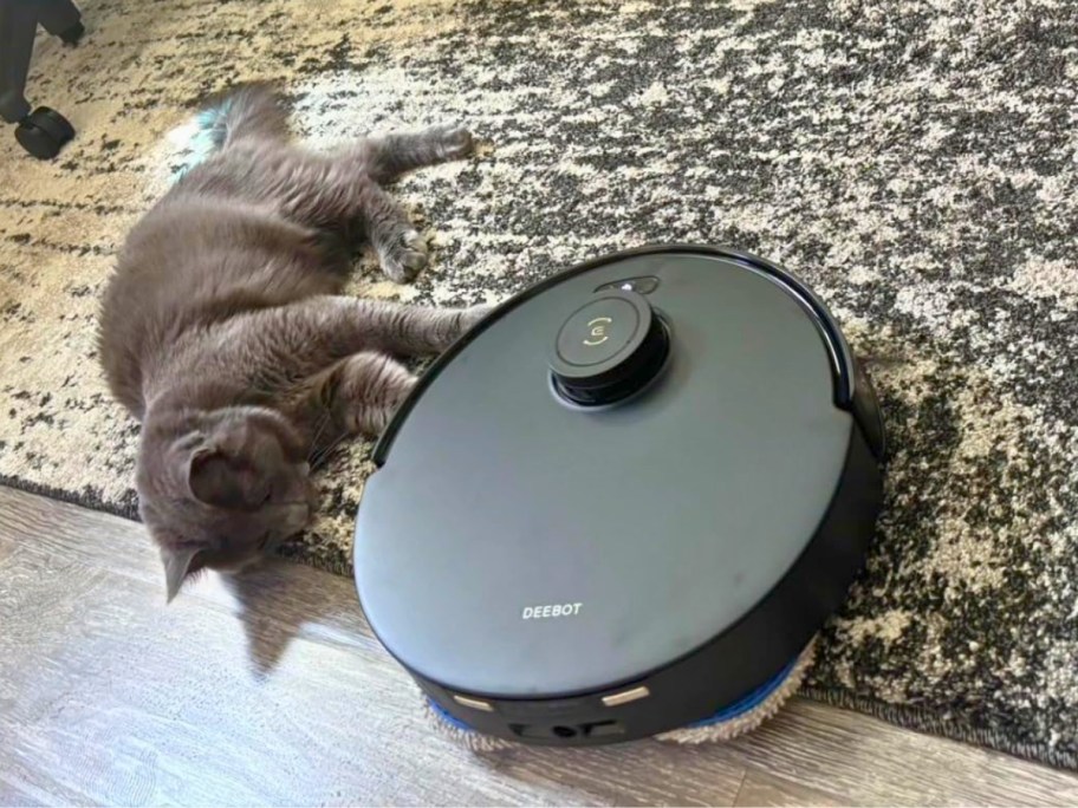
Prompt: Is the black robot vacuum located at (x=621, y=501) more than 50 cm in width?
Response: no

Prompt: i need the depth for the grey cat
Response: approx. 123.0 cm

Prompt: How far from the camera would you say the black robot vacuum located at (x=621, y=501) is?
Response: approx. 95.7 cm

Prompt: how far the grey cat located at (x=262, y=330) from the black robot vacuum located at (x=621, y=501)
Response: approx. 40.5 cm

